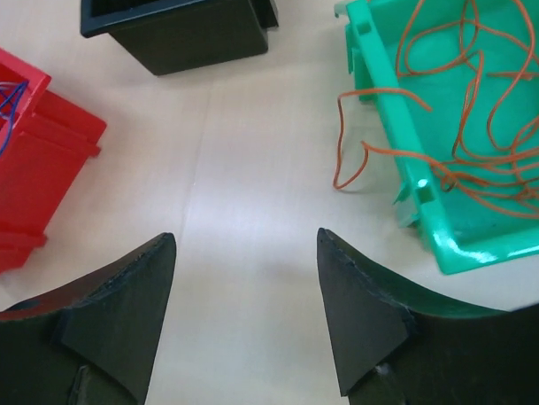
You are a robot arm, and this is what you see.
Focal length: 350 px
Please say which is farther from the gripper's fingertips: the red bin at (19, 196) or the black plastic bin at (178, 24).
Options: the red bin | the black plastic bin
the red bin
Which vertical direction in the image is the black plastic bin at (178, 24) from the green plastic bin at (469, 228)? Answer up or down.
Options: down | up
up
Compared with the green plastic bin at (469, 228), is the gripper farther left?
Options: No | Yes
Yes
Would a 0.02 m advance along the gripper axis leave the fingertips short of the level of the green plastic bin at (469, 228)?
Options: No | Yes
Yes
